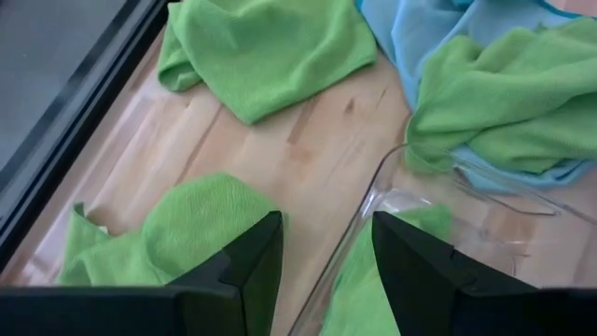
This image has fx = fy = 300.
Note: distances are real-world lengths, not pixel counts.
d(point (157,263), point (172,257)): 0.014 m.
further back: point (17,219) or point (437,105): Point (17,219).
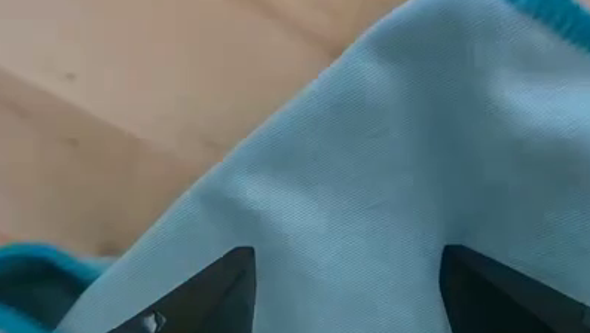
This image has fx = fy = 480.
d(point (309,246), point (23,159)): 0.082 m.
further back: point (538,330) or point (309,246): Point (309,246).
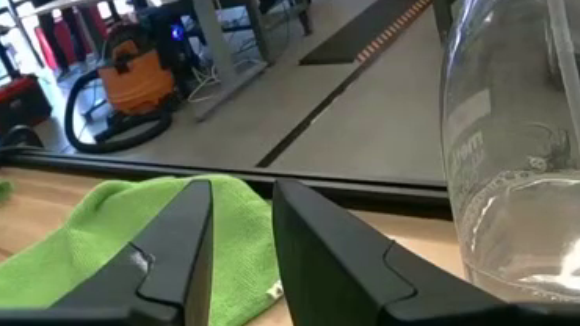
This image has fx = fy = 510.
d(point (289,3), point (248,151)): 1.957 m.
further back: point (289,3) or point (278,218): Point (289,3).
